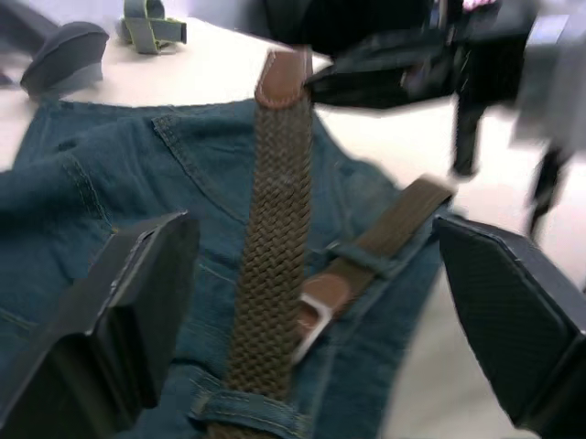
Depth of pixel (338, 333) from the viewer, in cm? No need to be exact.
21 centimetres

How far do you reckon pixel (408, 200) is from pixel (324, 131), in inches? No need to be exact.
6 inches

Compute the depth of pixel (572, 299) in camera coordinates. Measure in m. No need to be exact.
0.06 metres

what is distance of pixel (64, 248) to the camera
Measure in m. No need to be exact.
0.23 metres

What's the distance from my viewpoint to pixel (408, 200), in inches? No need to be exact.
11 inches

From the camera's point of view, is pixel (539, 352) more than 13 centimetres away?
No

